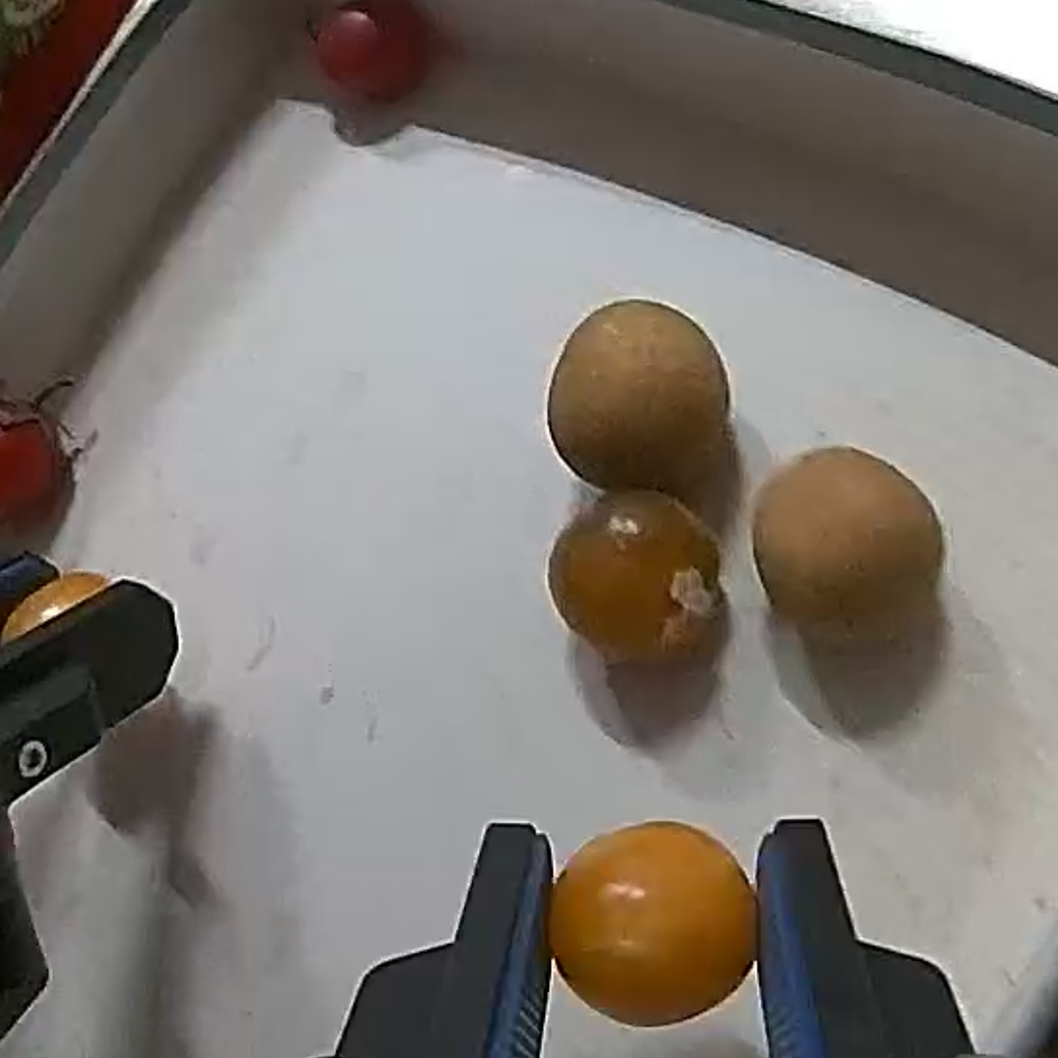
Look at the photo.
### Any idea how far the brown round fruit at (637, 398) is from the small orange fruit at (649, 915)? Answer in centimeters. Roughly is fine.
Going straight from the brown round fruit at (637, 398) to the small orange fruit at (649, 915) covers 7 centimeters.

### Find which of the brown round fruit at (637, 398) and the small orange fruit at (649, 915) lies farther from the camera.
Between the brown round fruit at (637, 398) and the small orange fruit at (649, 915), the object deeper in the scene is the brown round fruit.

